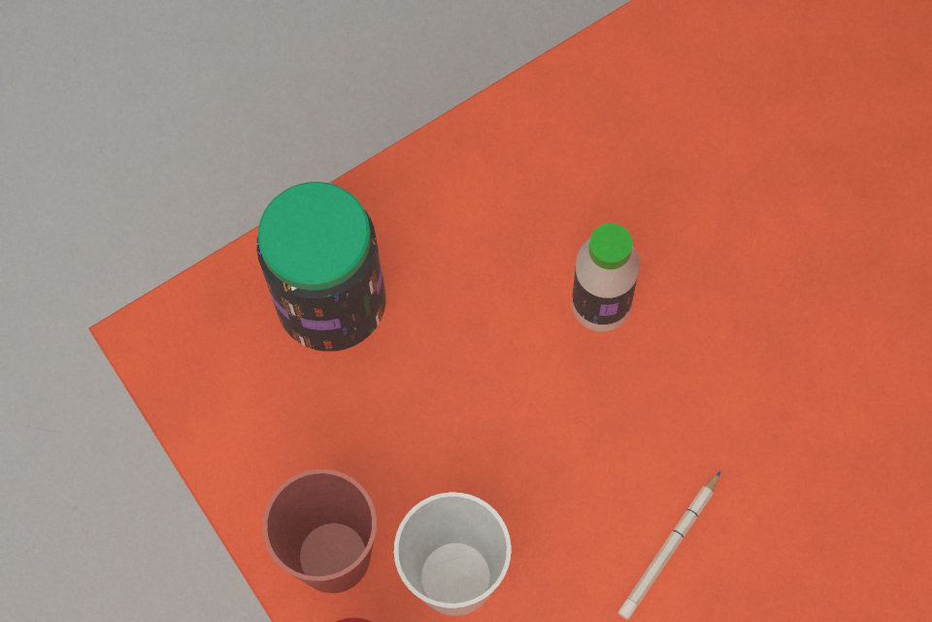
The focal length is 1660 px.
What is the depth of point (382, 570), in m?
1.209
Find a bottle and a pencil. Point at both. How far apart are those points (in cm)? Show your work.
Bottle: pixel (605, 278), depth ~ 118.6 cm
Pencil: pixel (668, 549), depth ~ 120.2 cm
Difference across the image ~ 20.1 cm
Depth difference = 120.2 - 118.6 = 1.6 cm
Total distance = sqrt(difference across the image**2 + depth difference**2) = sqrt(20.1**2 + 1.6**2) = 20.2 cm
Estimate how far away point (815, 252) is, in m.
1.292
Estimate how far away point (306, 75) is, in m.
2.048
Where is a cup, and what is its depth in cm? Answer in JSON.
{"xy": [321, 529], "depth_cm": 121.7}
